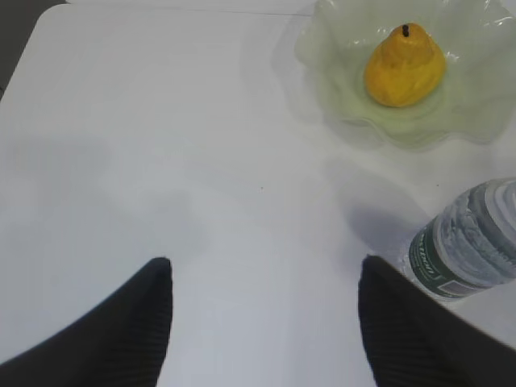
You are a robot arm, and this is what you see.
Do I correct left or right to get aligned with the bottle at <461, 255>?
right
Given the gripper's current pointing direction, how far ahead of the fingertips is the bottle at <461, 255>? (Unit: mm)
108 millimeters
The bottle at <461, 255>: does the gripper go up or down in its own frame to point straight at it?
down
